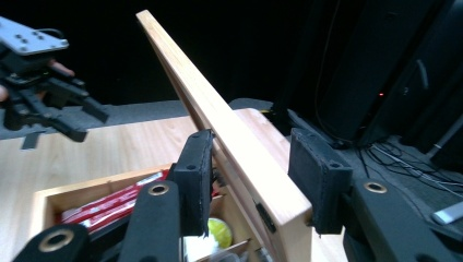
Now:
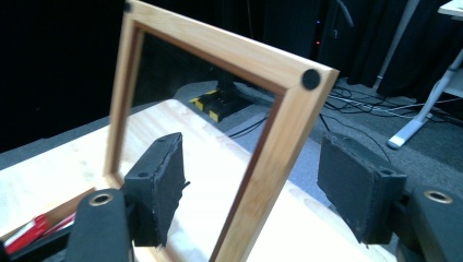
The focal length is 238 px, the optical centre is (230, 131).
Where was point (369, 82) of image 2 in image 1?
[424, 148]
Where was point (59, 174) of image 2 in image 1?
[159, 142]
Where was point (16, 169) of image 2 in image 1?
[126, 128]
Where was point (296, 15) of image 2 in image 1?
[370, 64]
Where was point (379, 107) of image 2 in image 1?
[430, 176]
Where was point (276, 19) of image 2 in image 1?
[349, 62]
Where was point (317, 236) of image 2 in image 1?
out of view
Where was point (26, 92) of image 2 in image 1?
[115, 65]
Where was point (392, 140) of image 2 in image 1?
[438, 214]
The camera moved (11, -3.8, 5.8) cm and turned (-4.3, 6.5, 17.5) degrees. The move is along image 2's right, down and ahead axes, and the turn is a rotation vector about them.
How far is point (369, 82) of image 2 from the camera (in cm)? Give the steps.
Match in image 1: (424, 148)
Lens distortion: small
Without the rotation = (424, 148) rotated by (4.3, -6.5, -17.5) degrees = (378, 79)
Disparity in x = 378 − 369 = 9 px, too small to triangulate
Depth by eye ≈ 190.6 cm
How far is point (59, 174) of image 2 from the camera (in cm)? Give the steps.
Match in image 1: (159, 142)
Lens distortion: small
Without the rotation = (159, 142) rotated by (4.3, -6.5, -17.5) degrees = (133, 150)
Disparity in x = 133 − 59 = 74 px
Pixels from centre = 133 − 230 = -97 px
Depth = (focal length × move right − pixels from centre × move ahead) / disparity = (238 × 11 − (-97) × 5.8) / 74 = (2618 − (-562.6)) / 74 = 3180.6 / 74 = 43.0 cm
